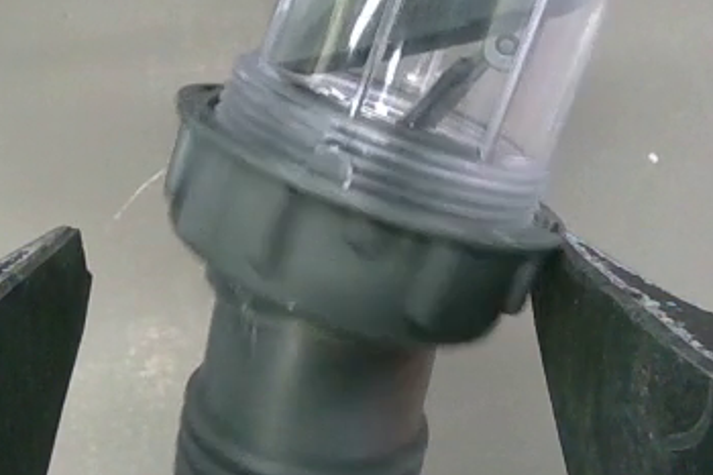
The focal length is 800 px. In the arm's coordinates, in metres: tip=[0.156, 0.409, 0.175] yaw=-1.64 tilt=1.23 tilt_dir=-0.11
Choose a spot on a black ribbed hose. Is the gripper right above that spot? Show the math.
Black ribbed hose: pixel (300, 451)
Spot straight below the gripper: (310, 245)
Offset right in the picture ≈ -0.003 m
Offset up in the picture ≈ -0.035 m
Picture right, in the arm's axes = (cos(yaw), sin(yaw)) = (cos(-1.64), sin(-1.64)) = (-0.069, -0.998)
Picture up, in the arm's axes = (-sin(yaw), cos(yaw)) = (0.998, -0.069)
Move = offset right × picture right + offset up × picture up = -0.003 × (-0.069, -0.998) + (-0.035) × (0.998, -0.069) = (-0.035, 0.005) m
Target = tip + move = (0.156, 0.409) + (-0.035, 0.005) = (0.121, 0.414) m
Length of the move = √((-0.035)² + 0.005²) = 0.035 m
Lined up (within 0.02 m)? 0.035 ≥ 0.02, so no
